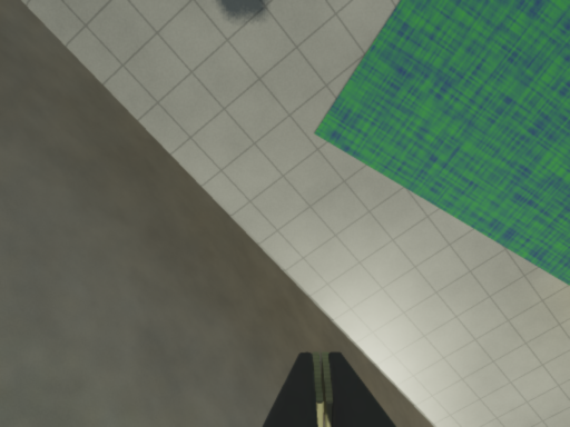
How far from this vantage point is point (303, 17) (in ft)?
0.679

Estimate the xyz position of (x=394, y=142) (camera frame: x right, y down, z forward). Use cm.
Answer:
(5.1, -3.3, 23.0)

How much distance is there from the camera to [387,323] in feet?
0.904

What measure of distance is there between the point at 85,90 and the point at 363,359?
1.520 feet

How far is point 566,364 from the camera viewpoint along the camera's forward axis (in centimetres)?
29.0

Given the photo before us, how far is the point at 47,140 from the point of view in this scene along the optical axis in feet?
1.217

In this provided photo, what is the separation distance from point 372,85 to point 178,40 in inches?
3.36

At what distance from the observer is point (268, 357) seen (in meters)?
0.447

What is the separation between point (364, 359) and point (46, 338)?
0.477 meters

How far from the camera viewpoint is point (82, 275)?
313 millimetres

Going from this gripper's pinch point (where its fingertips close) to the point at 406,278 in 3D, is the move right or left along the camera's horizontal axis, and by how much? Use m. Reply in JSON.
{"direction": "right", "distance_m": 0.052}

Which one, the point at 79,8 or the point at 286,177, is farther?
the point at 286,177

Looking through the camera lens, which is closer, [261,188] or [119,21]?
[119,21]

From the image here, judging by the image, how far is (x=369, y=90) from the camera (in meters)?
0.220

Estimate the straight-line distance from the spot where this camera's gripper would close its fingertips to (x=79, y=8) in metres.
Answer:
0.170

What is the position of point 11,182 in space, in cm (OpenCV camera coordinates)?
(-17.1, -1.9, 31.2)

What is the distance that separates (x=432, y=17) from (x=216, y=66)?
0.306 ft

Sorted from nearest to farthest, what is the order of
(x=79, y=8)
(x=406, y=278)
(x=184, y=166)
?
(x=79, y=8), (x=184, y=166), (x=406, y=278)

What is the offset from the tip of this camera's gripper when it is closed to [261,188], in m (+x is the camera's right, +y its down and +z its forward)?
(-0.024, -0.064, 0.068)

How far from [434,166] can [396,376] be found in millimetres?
131

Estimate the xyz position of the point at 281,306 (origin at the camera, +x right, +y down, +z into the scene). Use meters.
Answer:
(-0.004, 0.101, 0.540)

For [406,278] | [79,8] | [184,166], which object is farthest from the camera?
[406,278]

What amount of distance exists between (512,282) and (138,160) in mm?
345

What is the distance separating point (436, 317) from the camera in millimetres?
274

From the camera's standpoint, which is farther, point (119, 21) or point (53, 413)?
point (53, 413)

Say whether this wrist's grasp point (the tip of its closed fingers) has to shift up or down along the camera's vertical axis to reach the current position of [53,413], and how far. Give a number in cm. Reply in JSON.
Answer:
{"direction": "down", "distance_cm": 4.4}

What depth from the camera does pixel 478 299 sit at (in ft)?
0.884
